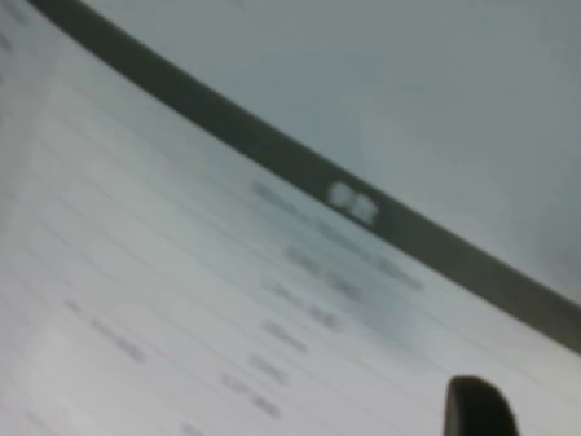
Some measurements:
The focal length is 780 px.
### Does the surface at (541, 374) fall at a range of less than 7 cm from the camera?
No.

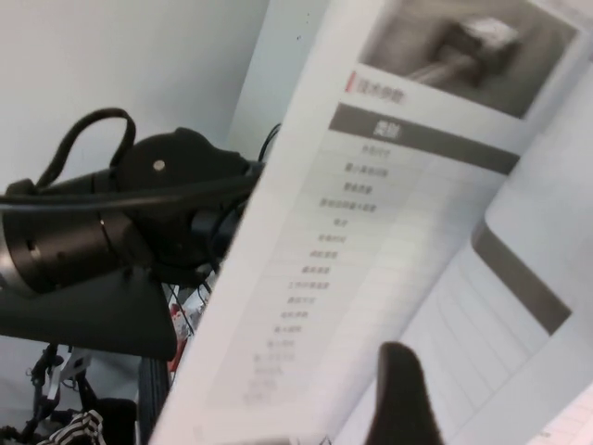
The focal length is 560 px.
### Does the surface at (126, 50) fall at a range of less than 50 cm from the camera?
No.

